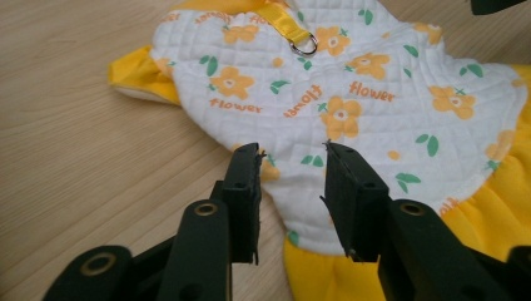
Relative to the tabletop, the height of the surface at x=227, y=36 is 1.7 cm.
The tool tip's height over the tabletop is 4.0 cm.
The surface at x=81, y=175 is 0.0 cm above the tabletop.
